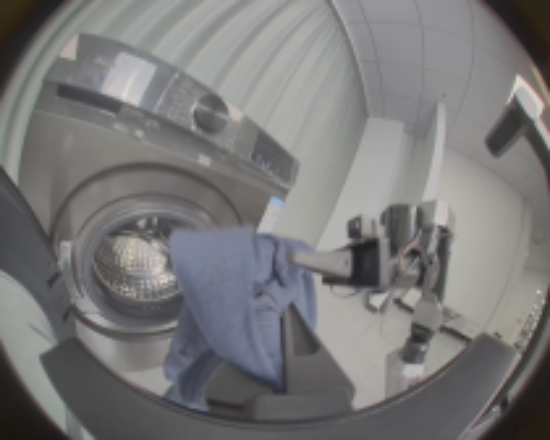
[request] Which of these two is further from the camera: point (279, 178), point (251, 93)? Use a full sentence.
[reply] Between point (251, 93) and point (279, 178), the one that lies farther from the camera is point (251, 93).
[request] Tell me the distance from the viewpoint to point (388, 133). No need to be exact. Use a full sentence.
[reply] The camera sees point (388, 133) at a depth of 2.1 meters.
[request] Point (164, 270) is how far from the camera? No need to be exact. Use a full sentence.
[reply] Seen from the camera, point (164, 270) lies at a depth of 0.5 meters.
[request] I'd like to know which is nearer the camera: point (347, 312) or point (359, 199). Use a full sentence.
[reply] Of point (347, 312) and point (359, 199), nearest the camera position is point (347, 312).
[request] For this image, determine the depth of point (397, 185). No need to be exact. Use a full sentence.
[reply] The distance from the camera to point (397, 185) comes out to 2.0 meters.
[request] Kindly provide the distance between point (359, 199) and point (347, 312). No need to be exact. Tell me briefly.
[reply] Straight-line distance, point (359, 199) to point (347, 312): 1.8 meters.
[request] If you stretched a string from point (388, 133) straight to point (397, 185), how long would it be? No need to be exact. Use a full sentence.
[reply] Point (388, 133) and point (397, 185) sit about 1.0 meters from each other.
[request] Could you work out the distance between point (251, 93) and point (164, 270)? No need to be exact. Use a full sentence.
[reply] Going straight from point (251, 93) to point (164, 270) covers 1.1 meters.
